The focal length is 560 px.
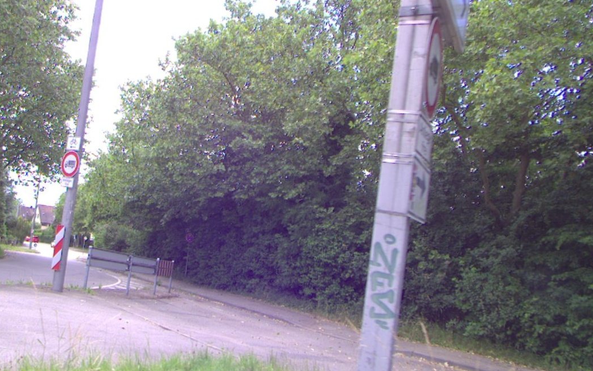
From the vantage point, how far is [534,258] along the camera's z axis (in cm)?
1605

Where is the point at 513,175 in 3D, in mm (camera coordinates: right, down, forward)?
(6752, -243, 18910)

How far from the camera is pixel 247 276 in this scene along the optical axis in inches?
954

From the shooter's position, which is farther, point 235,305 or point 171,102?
point 171,102

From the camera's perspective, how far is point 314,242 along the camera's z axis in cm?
2041

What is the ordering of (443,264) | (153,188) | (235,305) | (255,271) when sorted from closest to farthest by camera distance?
(443,264) < (235,305) < (255,271) < (153,188)

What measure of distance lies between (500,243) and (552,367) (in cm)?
372

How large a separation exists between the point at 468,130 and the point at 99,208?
149 feet

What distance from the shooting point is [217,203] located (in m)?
25.6

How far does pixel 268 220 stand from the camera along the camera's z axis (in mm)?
23645

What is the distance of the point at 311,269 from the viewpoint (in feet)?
68.0

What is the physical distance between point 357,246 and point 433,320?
3.38 m

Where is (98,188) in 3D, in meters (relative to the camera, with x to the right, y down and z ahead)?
(-19.58, 0.23, 53.56)

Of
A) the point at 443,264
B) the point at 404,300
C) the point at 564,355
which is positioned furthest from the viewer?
the point at 443,264

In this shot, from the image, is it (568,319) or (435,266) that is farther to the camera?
(435,266)

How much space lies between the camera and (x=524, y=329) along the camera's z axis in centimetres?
1520

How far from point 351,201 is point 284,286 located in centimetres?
431

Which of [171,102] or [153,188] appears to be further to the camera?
[153,188]

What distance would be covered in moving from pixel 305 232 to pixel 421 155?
699 inches

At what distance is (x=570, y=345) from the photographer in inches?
548

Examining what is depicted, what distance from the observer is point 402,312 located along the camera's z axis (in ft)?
11.3

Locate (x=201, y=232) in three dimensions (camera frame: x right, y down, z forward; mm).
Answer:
(-4773, 2248, 27479)

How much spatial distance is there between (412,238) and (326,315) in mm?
16136
